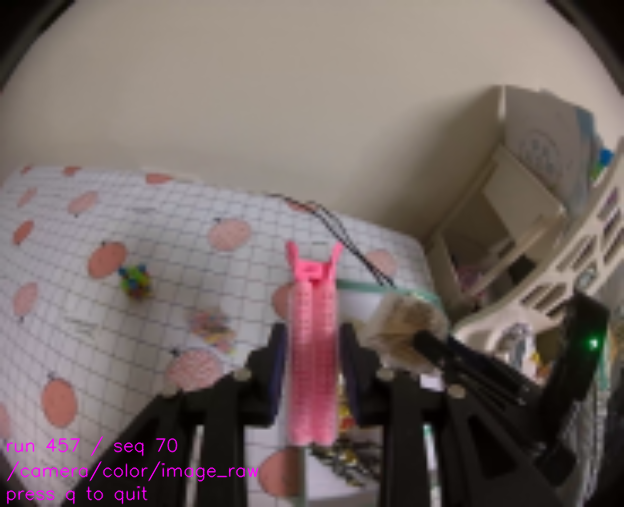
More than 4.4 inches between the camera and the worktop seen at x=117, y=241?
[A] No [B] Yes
[B] Yes
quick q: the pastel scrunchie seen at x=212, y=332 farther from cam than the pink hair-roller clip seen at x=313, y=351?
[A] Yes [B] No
[A] Yes
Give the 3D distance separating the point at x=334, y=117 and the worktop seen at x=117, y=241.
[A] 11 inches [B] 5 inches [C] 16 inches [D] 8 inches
[C] 16 inches
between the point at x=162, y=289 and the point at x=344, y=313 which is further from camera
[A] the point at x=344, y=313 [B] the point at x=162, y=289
[A] the point at x=344, y=313
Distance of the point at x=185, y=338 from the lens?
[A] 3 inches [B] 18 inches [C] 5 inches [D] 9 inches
[D] 9 inches
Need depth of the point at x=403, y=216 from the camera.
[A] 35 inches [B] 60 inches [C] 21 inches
[C] 21 inches
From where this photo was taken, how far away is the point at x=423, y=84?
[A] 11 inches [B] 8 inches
[A] 11 inches
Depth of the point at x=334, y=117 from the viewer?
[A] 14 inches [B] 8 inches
[A] 14 inches
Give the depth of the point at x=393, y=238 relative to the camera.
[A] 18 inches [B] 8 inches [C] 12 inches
[A] 18 inches
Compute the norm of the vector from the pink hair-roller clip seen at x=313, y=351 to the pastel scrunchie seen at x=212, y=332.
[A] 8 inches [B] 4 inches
[A] 8 inches
